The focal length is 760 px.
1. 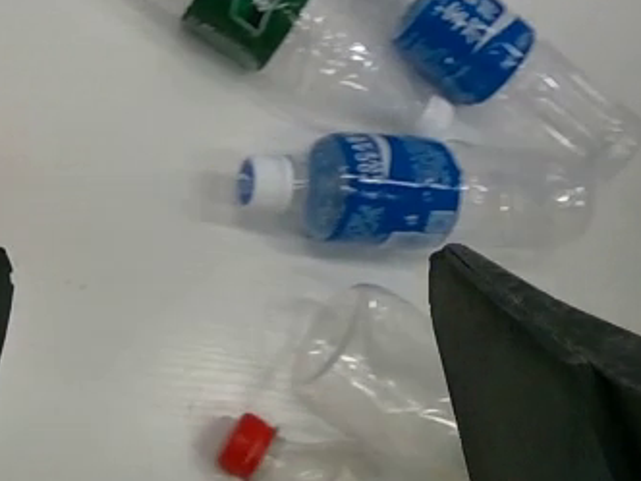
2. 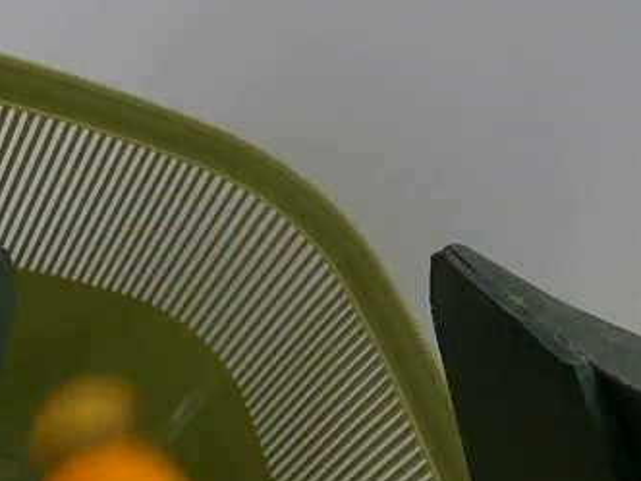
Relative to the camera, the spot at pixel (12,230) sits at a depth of 31.8 cm.
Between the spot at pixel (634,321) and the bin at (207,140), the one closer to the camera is the bin at (207,140).
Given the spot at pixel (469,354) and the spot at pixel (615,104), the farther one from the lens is the spot at pixel (615,104).
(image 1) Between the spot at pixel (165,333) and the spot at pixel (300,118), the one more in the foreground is the spot at pixel (165,333).
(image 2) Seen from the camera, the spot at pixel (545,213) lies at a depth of 39.3 cm.
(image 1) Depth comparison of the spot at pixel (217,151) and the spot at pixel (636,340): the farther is the spot at pixel (217,151).
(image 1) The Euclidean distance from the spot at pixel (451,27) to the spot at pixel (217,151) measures 15.9 cm.
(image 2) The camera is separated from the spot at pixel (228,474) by 35.6 cm.
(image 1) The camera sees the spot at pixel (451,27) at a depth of 45.1 cm.
